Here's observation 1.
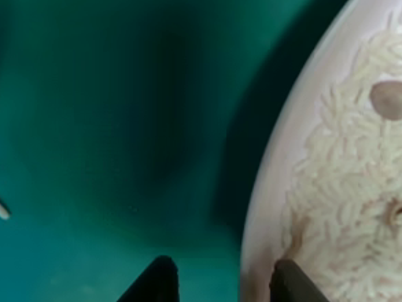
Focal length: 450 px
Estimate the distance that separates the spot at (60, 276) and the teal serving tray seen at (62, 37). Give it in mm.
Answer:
60 millimeters
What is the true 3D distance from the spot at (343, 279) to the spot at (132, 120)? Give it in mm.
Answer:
62 millimeters
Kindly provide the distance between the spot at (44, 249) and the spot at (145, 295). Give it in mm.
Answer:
50 millimeters
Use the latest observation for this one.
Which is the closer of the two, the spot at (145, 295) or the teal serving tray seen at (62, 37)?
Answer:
The spot at (145, 295)
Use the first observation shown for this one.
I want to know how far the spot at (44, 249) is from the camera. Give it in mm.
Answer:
116 millimeters
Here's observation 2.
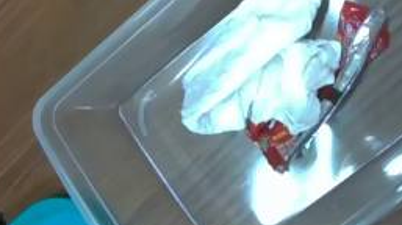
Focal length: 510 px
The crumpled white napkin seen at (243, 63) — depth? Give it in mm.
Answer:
371 millimeters
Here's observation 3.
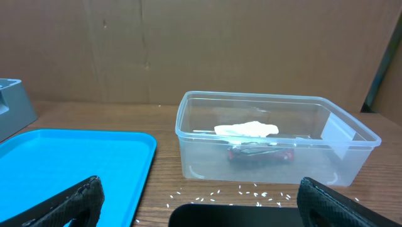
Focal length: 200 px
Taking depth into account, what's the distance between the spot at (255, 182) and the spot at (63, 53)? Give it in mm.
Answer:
606 millimeters
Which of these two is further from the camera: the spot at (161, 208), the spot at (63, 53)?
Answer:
The spot at (63, 53)
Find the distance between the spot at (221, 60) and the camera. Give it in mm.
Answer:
577 millimeters
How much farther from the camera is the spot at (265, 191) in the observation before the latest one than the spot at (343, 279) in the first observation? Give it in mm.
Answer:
306 millimeters
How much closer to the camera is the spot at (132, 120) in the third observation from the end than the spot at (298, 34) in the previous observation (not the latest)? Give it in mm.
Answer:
254 millimeters
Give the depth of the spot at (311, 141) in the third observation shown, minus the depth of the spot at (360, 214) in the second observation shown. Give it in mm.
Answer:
-87 millimeters
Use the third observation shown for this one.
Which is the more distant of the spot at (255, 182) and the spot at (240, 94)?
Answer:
The spot at (240, 94)
